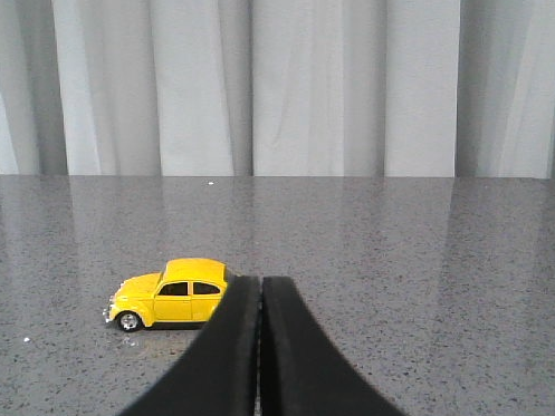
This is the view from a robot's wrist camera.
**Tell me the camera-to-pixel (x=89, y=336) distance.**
Along the camera's viewing axis, pixel (x=89, y=336) is 0.376 metres out.

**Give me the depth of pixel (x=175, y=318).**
Measured from the camera, pixel (x=175, y=318) is 0.382 metres away.

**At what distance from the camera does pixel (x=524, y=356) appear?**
Looking through the camera, pixel (x=524, y=356) is about 0.363 metres away.

